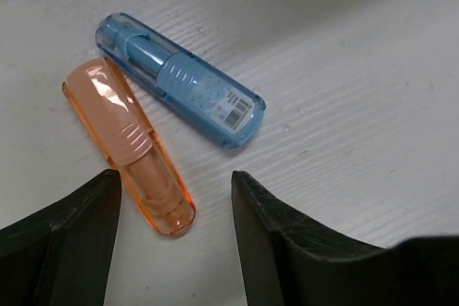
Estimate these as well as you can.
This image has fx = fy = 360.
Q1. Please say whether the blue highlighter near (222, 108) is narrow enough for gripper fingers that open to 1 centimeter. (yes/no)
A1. No.

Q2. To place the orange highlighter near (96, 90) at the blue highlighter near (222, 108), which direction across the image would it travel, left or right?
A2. Right.

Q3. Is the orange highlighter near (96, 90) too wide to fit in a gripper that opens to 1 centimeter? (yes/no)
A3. Yes.

